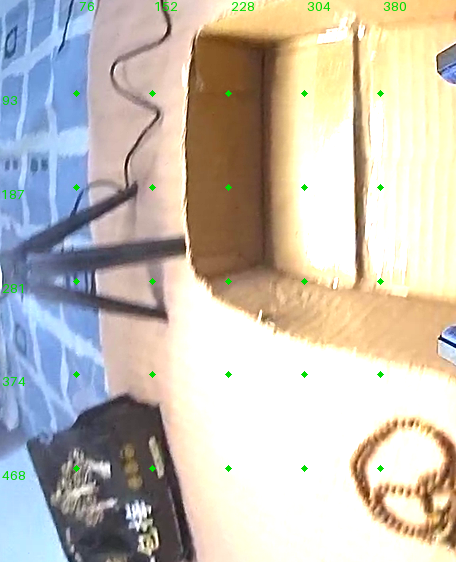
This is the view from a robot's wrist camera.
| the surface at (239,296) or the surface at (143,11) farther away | The surface at (143,11) |
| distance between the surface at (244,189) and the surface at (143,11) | 24.0 centimeters |
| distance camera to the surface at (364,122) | 26.2 centimeters |
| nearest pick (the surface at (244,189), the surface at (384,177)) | The surface at (384,177) |
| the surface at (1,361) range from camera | 108.2 centimeters |
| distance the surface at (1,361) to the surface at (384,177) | 107.2 centimeters |
